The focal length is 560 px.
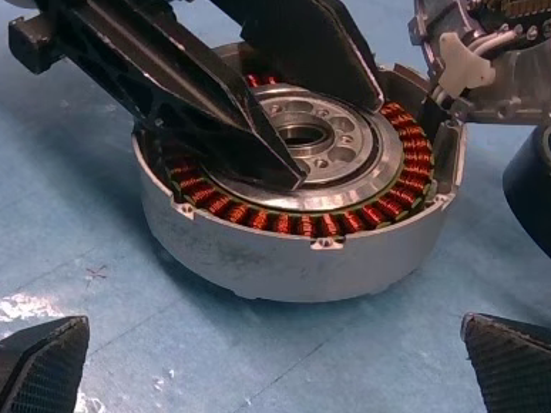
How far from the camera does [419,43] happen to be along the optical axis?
0.619 ft

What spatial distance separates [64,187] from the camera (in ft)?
0.62

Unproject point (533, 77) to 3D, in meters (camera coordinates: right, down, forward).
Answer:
(0.063, -0.031, 0.148)

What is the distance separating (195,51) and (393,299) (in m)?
0.09

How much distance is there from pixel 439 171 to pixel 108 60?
99 millimetres

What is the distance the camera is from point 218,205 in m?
0.15

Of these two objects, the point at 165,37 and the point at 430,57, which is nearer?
the point at 165,37

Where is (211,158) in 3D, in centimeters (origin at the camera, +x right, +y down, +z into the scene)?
(-1.8, -1.3, 15.6)

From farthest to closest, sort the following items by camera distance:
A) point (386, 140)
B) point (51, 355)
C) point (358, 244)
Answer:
point (386, 140)
point (358, 244)
point (51, 355)

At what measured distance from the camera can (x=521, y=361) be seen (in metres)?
0.09

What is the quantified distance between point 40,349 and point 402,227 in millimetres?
92

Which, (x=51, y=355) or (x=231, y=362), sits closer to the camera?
(x=51, y=355)

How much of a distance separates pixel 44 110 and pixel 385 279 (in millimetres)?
151

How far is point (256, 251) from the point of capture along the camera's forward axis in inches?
5.48

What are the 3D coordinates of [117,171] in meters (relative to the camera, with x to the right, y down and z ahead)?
(-0.056, -0.012, 0.197)

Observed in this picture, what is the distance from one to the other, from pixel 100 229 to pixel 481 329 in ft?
0.40

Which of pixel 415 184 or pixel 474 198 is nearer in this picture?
pixel 415 184

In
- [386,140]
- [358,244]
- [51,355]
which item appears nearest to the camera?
[51,355]

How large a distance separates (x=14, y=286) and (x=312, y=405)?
0.09 metres

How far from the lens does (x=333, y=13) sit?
176mm

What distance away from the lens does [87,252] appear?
0.557 ft

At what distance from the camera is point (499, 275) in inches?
6.94

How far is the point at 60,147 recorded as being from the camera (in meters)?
0.20
